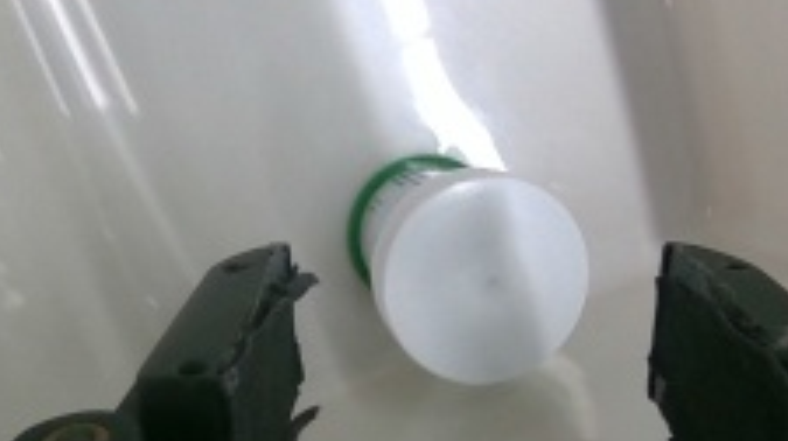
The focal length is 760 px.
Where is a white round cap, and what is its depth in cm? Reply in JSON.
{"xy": [481, 250], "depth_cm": 14.1}
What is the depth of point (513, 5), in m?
0.19
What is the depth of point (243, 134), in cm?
18.3
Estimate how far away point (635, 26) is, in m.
0.20
